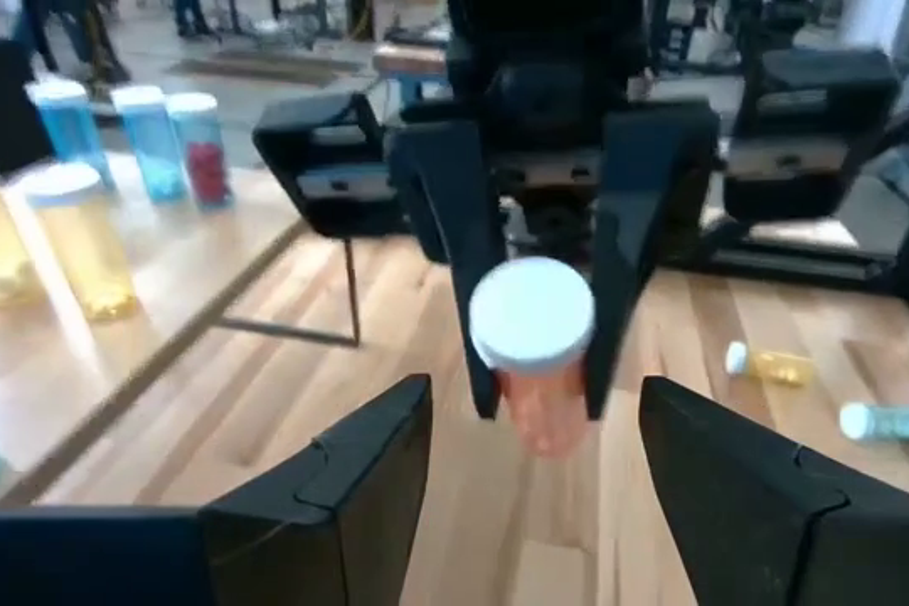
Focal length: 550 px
1. In a camera coordinate system whose z axis points into the scene, would the pink medicine bottle @ (532, 300) sit at a higher z than the yellow bottle @ (64, 192)?
(1) no (2) yes
1
2. With pixel columns counted from the left edge, is the yellow bottle @ (64, 192)'s column minus the centre column positive or negative?
(1) positive (2) negative
2
3. If this picture were projected onto a screen, which side would the yellow bottle @ (64, 192) be on for the audience in front: right or left?
(1) left (2) right
1
4. Relative to the yellow bottle @ (64, 192), does the pink medicine bottle @ (532, 300) belong to the background or the foreground of the shot?
(1) the background (2) the foreground
2
